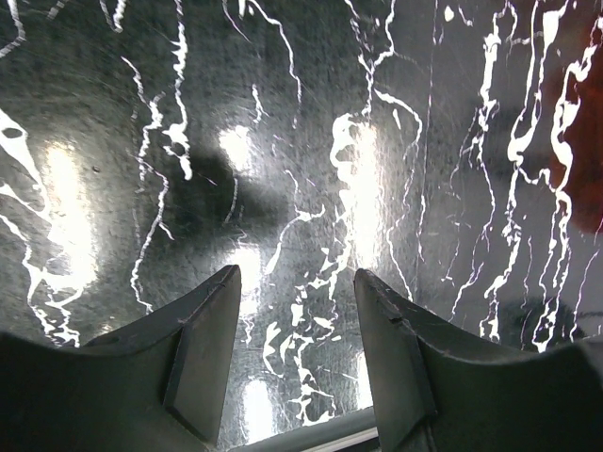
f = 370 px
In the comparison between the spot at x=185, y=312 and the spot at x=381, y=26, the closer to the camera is the spot at x=185, y=312.
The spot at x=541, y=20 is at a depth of 22.8 cm.
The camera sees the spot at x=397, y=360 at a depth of 8.6 cm.
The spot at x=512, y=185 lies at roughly 25.6 cm from the camera.
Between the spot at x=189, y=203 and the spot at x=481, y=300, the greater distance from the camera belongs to the spot at x=481, y=300.
